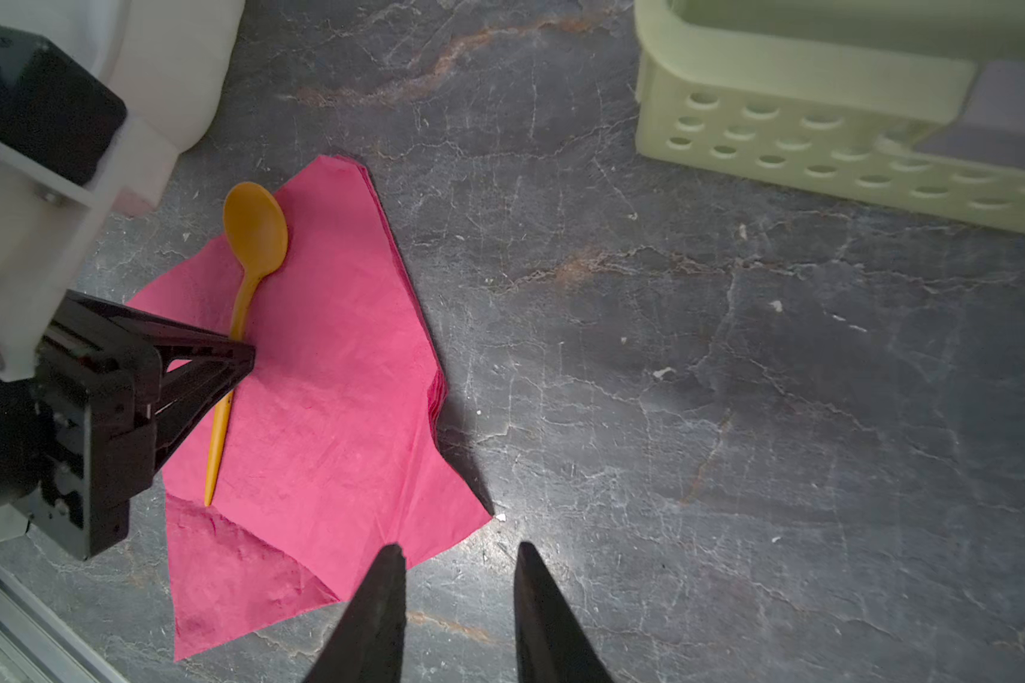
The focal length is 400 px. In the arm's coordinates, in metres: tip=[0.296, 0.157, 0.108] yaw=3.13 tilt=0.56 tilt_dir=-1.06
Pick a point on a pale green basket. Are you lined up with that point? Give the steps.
Pale green basket: at (790, 93)
Where the gripper would land: (516, 462)
Offset right in the picture ≈ 0.072 m
Offset up in the picture ≈ 0.099 m
Picture right, in the arm's axes = (cos(yaw), sin(yaw)) = (cos(3.13), sin(3.13)) = (-1.000, 0.012)
Picture up, in the arm's axes = (-sin(yaw), cos(yaw)) = (-0.012, -1.000)
Move = offset right · picture right + offset up · picture up = 0.072 · (-1.000, 0.012) + 0.099 · (-0.012, -1.000) = (-0.073, -0.098) m
Goal = tip + move = (0.296, 0.157) + (-0.073, -0.098) = (0.223, 0.059) m
Distance to move = √((-0.073)² + (-0.098)²) = 0.122 m
Lined up (within 0.02 m)? 0.122 ≥ 0.02, so no
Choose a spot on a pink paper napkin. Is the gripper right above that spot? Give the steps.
Pink paper napkin: at (339, 482)
Where the gripper would land: (516, 462)
Offset right in the picture ≈ -0.093 m
Offset up in the picture ≈ -0.015 m
Picture right, in the arm's axes = (cos(yaw), sin(yaw)) = (cos(3.13), sin(3.13)) = (-1.000, 0.012)
Picture up, in the arm's axes = (-sin(yaw), cos(yaw)) = (-0.012, -1.000)
Move = offset right · picture right + offset up · picture up = -0.093 · (-1.000, 0.012) + (-0.015) · (-0.012, -1.000) = (0.093, 0.014) m
Goal = tip + move = (0.296, 0.157) + (0.093, 0.014) = (0.389, 0.171) m
Distance to move = √(0.093² + 0.014²) = 0.094 m
Lined up (within 0.02 m)? 0.094 ≥ 0.02, so no
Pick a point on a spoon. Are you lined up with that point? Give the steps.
Spoon: at (251, 215)
Where the gripper would land: (516, 462)
Offset right in the picture ≈ -0.134 m
Offset up in the picture ≈ 0.116 m
Picture right, in the arm's axes = (cos(yaw), sin(yaw)) = (cos(3.13), sin(3.13)) = (-1.000, 0.012)
Picture up, in the arm's axes = (-sin(yaw), cos(yaw)) = (-0.012, -1.000)
Move = offset right · picture right + offset up · picture up = -0.134 · (-1.000, 0.012) + 0.116 · (-0.012, -1.000) = (0.133, -0.118) m
Goal = tip + move = (0.296, 0.157) + (0.133, -0.118) = (0.429, 0.039) m
Distance to move = √(0.133² + (-0.118)²) = 0.178 m
Lined up (within 0.02 m)? 0.178 ≥ 0.02, so no
